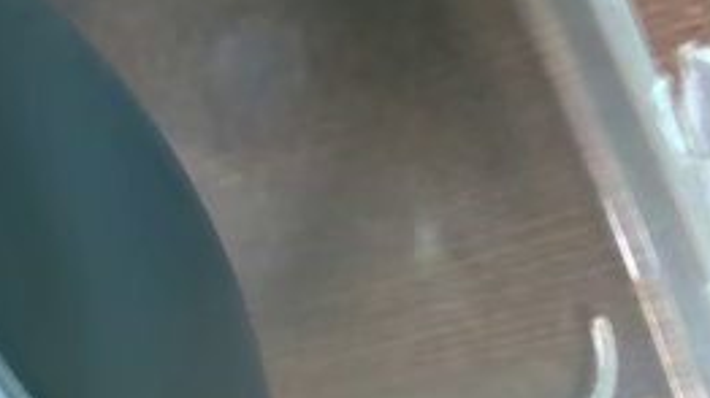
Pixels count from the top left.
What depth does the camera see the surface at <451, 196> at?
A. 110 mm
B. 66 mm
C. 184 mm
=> C
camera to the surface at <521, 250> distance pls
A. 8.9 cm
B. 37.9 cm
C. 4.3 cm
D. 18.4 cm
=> D
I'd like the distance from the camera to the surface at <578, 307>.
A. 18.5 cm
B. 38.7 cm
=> A
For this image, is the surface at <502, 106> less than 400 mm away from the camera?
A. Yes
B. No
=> A
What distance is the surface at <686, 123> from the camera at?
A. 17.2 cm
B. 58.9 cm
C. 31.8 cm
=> A
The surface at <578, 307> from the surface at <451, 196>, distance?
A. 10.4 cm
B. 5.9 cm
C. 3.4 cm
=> C
